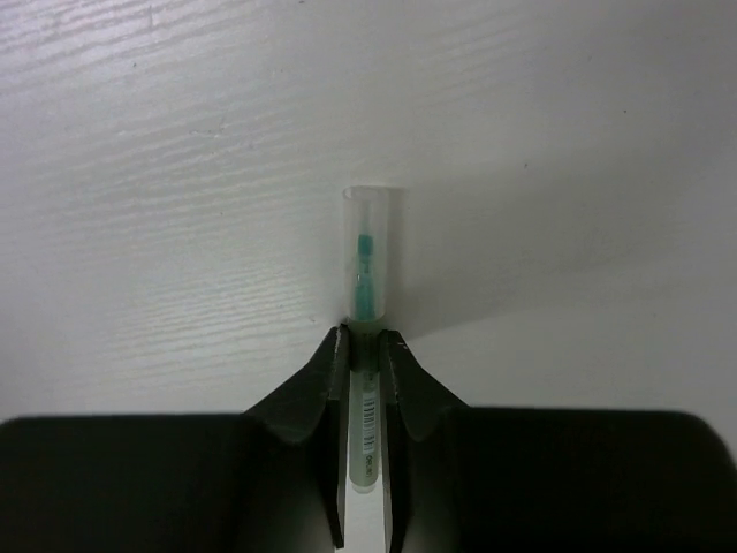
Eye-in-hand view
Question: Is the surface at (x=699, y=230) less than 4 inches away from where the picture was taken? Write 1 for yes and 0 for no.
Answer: 0

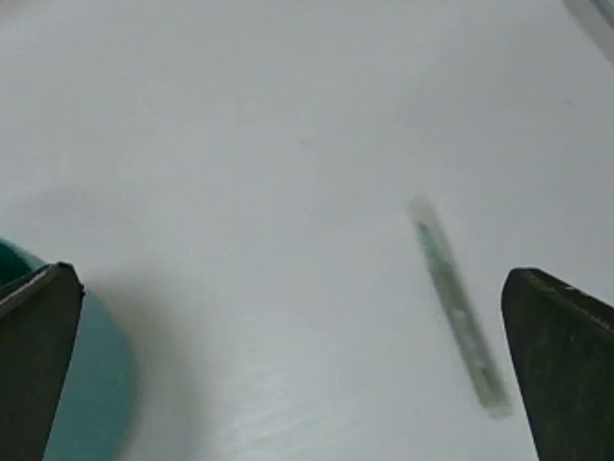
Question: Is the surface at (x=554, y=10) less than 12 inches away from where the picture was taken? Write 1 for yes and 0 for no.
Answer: 0

